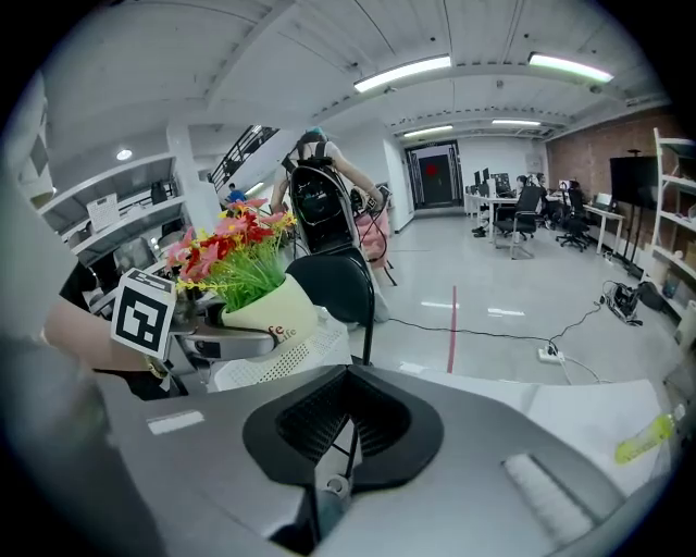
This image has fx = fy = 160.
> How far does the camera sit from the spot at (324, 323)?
I'd estimate 0.51 m.
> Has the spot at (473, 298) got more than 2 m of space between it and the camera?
no
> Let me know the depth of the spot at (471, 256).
Around 2.01 m.
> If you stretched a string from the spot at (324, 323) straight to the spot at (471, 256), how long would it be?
The distance is about 2.42 m.
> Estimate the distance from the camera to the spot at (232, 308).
I'd estimate 0.17 m.
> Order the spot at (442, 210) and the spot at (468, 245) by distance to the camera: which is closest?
The nearer one is the spot at (468, 245).
